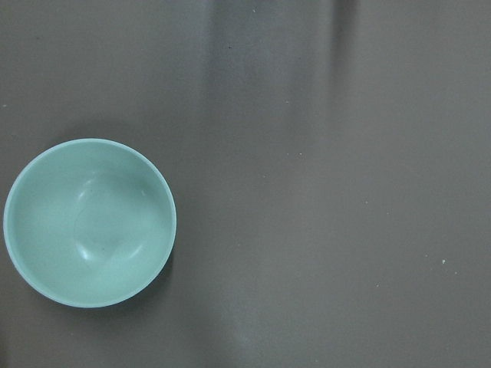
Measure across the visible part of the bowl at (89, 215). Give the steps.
Physical span ≈ 13.6 cm
Opposite edges: (89, 139), (89, 307)
Apparent span = 307 - 139 = 168 px
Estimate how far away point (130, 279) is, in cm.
30.8
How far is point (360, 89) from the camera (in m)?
0.358
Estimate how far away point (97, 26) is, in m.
0.340
